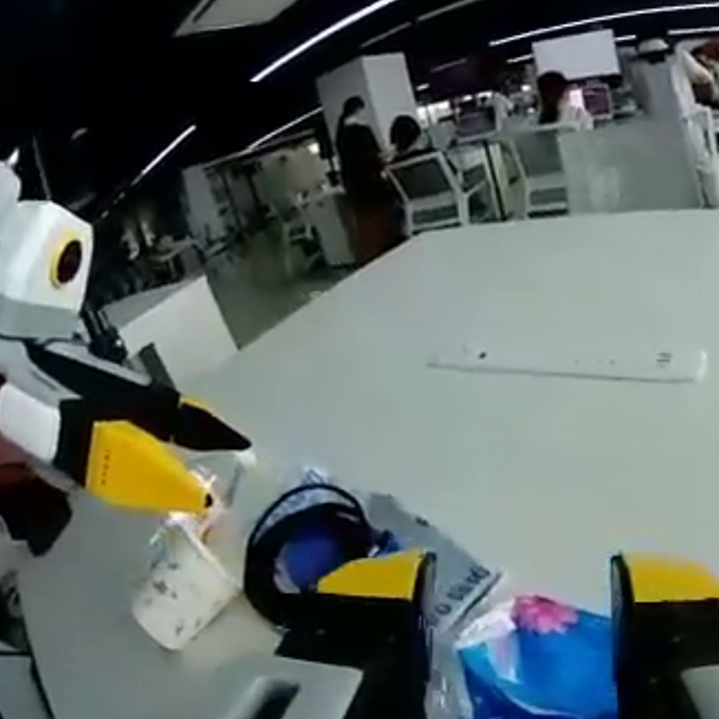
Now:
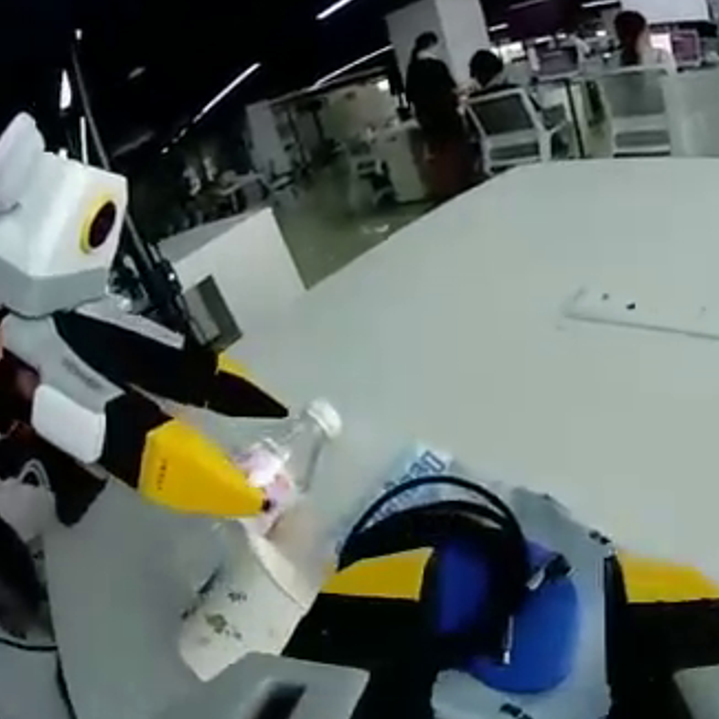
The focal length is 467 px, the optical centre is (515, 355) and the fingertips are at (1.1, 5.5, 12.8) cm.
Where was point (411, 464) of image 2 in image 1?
[299, 479]
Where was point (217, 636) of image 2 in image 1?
[158, 597]
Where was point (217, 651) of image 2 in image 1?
[159, 611]
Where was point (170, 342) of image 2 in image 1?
[133, 378]
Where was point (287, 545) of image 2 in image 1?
[216, 546]
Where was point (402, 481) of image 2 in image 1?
[289, 490]
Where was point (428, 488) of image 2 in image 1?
[310, 494]
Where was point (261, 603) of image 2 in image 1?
[192, 573]
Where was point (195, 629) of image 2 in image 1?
[143, 595]
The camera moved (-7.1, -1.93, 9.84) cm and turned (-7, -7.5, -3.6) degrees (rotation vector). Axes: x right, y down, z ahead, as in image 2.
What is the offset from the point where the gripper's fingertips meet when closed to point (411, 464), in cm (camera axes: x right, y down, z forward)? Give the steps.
Same point in image 1: (299, 479)
Lens distortion: too large to triangulate
Depth by eye ~ 27.8 cm
Right of the camera ~ -6.5 cm
Down from the camera ~ 6.7 cm
From the fingertips = (right, down, depth) - fingertips = (-6.5, 6.7, 27.8) - (1.1, 5.5, 12.8) = (-7.6, 1.2, 15.0) cm
Is that point where the fingertips would close? no
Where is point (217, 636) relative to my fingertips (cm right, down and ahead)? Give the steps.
Same point in image 1: (158, 597)
Lens distortion: significant, but it mostly cancels in the depth
With the camera's turn undone = (158, 597) rotated by (7, 7.5, 3.6) degrees = (250, 494)
Disparity in y = 494 - 636 = -142 px
Pixels from centre = 494 - 355 = 139 px
Depth = (focal length * move down - pixels from centre * move ahead) / disparity = (467 * (-1.93) - 139 * 9.84) / (-142) = (-901.31 - 1367.76) / (-142) = -2269.07 / (-142) = 16.0 cm
Right of the camera ~ -14.5 cm
Down from the camera ~ 13.6 cm
From the fingertips = (right, down, depth) - fingertips = (-14.5, 13.6, 16.0) - (1.1, 5.5, 12.8) = (-15.6, 8.1, 3.2) cm
Is that point where the fingertips would close? no
